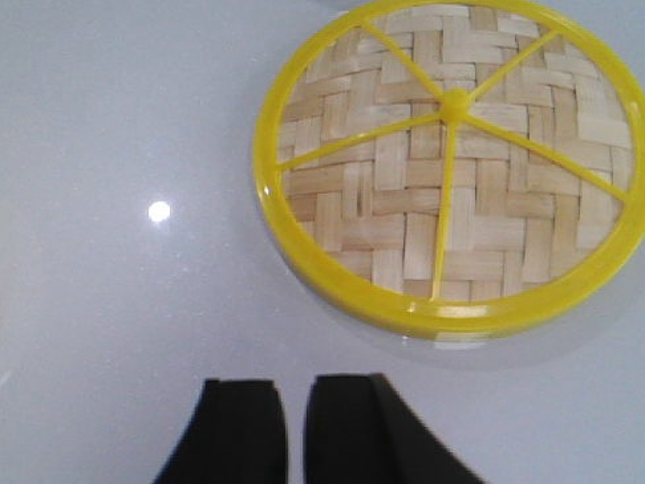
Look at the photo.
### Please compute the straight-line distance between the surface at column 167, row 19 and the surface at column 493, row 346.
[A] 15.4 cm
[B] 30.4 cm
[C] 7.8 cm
B

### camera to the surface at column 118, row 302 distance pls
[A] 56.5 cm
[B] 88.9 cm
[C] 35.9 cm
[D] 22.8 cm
C

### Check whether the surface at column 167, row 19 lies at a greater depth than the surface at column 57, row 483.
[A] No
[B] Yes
B

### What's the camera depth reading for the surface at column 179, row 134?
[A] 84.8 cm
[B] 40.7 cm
B

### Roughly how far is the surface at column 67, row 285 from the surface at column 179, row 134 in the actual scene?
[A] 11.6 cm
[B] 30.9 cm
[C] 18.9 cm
A

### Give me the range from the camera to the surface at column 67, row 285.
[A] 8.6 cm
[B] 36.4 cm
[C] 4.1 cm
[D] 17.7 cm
B

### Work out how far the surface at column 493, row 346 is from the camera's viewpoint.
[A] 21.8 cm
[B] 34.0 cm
B

